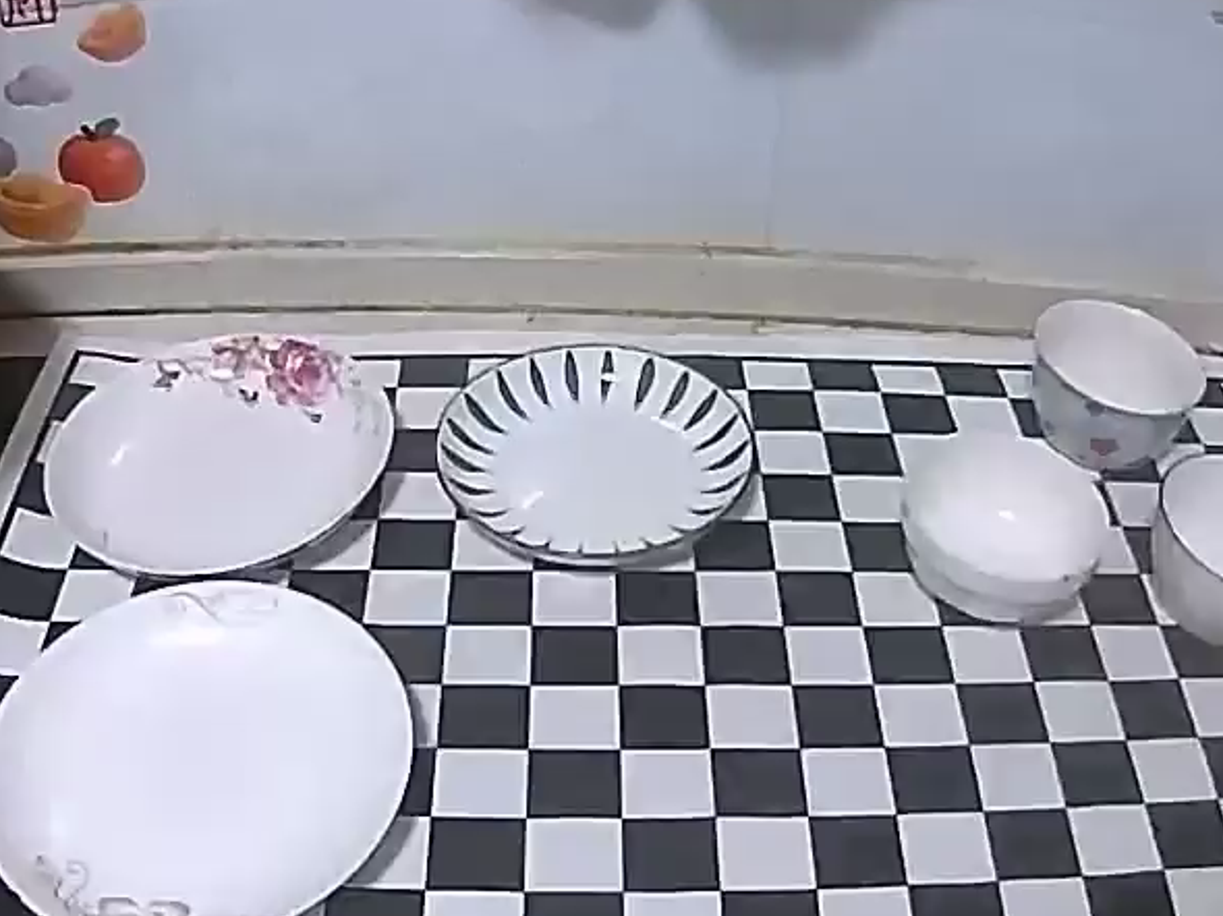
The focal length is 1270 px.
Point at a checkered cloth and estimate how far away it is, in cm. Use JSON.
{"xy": [823, 871], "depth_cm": 50.2}
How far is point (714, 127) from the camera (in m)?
0.676
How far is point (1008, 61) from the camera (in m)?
0.621
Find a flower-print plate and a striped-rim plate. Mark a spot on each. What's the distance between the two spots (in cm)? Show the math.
Flower-print plate: pixel (218, 461), depth ≈ 67.8 cm
Striped-rim plate: pixel (593, 454), depth ≈ 67.4 cm
Offset across the image ≈ 20.4 cm
Depth offset = 67.8 - 67.4 = 0.4 cm
Total distance = √(offset across the image² + depth offset²) = √(20.4² + 0.4²) = 20.4 cm
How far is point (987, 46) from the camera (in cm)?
61.8
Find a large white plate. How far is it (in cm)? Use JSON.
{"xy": [195, 763], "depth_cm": 54.0}
